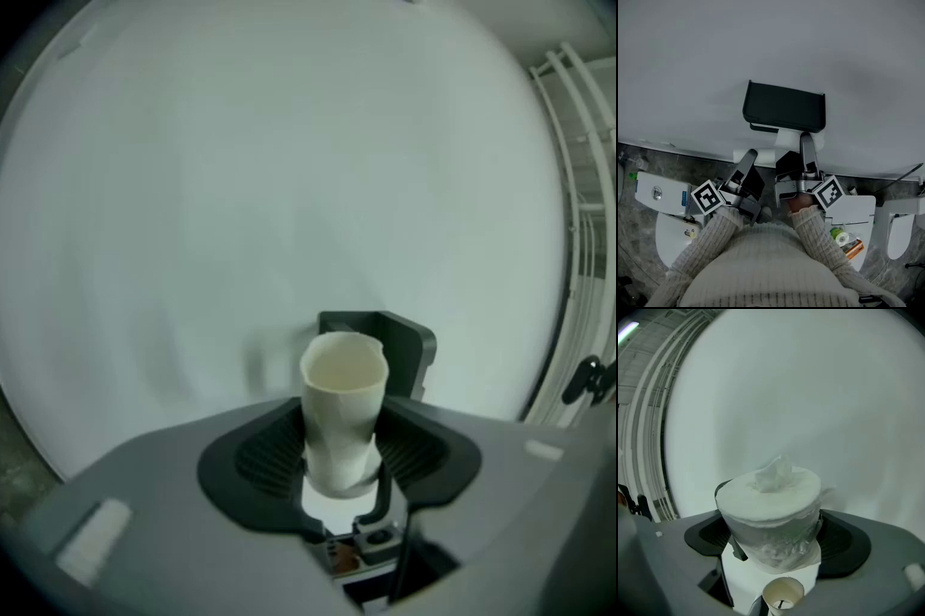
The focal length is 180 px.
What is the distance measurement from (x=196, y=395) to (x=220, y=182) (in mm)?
232

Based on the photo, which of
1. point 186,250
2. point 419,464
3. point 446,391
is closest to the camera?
point 419,464

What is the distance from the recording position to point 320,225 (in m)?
0.173

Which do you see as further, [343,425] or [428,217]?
[428,217]

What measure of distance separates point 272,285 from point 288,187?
3.92 inches

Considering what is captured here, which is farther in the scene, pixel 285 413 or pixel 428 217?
pixel 428 217

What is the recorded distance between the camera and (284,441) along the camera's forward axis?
0.274ft

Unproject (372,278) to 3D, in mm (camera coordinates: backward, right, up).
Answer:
(-192, 71, 33)

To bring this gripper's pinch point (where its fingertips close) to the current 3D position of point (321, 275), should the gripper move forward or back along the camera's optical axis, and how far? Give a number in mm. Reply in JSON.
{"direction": "forward", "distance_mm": 77}

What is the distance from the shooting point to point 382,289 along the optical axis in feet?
0.644

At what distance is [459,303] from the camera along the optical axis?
8.48 inches

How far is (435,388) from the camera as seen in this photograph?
0.241 meters

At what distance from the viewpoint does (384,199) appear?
0.173 meters

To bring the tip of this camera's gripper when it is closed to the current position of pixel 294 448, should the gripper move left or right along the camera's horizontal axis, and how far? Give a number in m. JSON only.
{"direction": "left", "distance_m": 0.032}

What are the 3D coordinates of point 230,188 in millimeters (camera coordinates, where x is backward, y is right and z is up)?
(-153, -78, 115)

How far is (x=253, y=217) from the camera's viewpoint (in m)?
0.163

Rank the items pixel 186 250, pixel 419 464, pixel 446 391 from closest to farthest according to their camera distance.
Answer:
pixel 419 464 < pixel 186 250 < pixel 446 391

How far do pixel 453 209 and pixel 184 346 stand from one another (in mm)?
376

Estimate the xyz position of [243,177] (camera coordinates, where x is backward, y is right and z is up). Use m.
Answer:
(-0.153, -0.066, 0.126)

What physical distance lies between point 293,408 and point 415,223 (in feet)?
0.747

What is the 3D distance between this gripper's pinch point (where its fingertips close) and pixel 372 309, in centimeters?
11.7

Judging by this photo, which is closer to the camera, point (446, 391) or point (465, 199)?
point (465, 199)

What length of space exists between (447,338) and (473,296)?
8.1 cm

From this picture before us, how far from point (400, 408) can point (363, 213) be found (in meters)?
0.182

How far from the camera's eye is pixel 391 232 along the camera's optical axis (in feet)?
0.600

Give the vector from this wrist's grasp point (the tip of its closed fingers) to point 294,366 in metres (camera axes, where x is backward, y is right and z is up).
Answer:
(-0.094, -0.039, -0.013)

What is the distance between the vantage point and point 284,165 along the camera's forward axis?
0.506 feet
